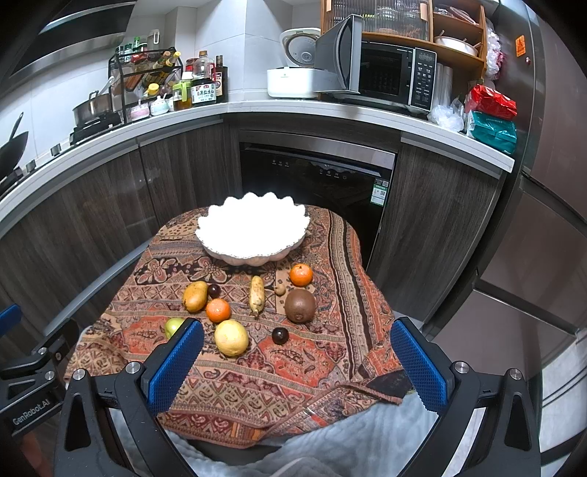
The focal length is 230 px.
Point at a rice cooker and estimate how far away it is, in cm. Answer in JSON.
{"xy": [292, 80], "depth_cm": 76.6}
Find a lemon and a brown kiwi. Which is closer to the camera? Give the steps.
Lemon: pixel (231, 337), depth ~ 32.1 cm
Brown kiwi: pixel (300, 302), depth ~ 38.5 cm
Comparison: 32.1 < 38.5
Closer: lemon
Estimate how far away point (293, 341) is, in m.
0.365
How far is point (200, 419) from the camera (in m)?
0.260
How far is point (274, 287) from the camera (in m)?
0.472
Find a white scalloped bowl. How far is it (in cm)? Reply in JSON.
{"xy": [253, 230], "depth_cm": 61.4}
